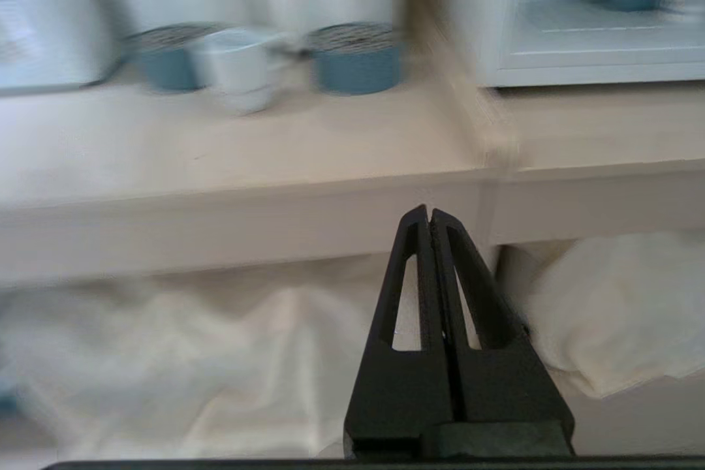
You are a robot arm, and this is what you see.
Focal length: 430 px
**Tapping the white cloth near (637, 305) on its left edge sends it which way, away from the centre or toward the centre of the image?**
away from the centre

**Want the cup near (239, 62) closer to the image centre? Push it from which side, left or right?**
left

